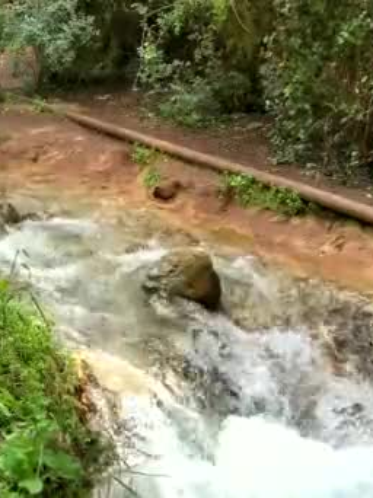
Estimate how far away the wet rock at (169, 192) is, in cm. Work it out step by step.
Edges: (151, 195), (183, 185)
Actual size ≈ 39.5 cm
Apparent size = √((183 − 151)² + (195 − 185)²) = 34 px
Focal length ≈ 780 px
Distance from the camera = focal length × actual size / apparent size = 780 × 39.5 / 34 = 906.2 cm
